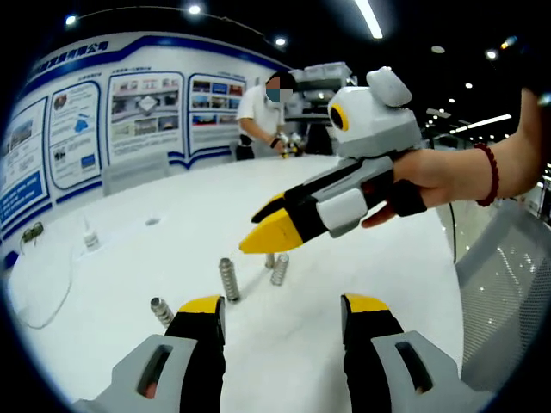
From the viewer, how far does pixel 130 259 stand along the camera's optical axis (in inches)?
9.13

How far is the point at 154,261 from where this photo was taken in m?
0.237

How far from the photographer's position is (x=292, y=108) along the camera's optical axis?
7.860 ft

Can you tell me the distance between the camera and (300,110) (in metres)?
2.333

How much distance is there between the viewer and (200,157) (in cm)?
214.9

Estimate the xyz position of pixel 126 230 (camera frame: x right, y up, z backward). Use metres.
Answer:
(-0.369, -0.046, -0.321)

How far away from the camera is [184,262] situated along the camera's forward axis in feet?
0.798

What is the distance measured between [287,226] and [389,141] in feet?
0.332

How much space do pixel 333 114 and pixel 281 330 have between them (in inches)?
8.26

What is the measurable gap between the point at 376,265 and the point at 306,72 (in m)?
2.763

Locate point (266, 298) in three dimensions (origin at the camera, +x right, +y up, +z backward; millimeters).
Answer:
(-15, -101, -192)

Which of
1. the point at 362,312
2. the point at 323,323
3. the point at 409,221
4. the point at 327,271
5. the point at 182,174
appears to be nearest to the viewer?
the point at 362,312

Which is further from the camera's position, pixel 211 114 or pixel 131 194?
pixel 211 114

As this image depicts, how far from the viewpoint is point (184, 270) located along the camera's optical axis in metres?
0.228

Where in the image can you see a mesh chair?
(508, 258)

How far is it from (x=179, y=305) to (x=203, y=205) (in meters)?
0.337

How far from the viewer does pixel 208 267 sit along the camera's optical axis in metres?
0.241

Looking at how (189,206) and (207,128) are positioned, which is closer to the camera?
(189,206)
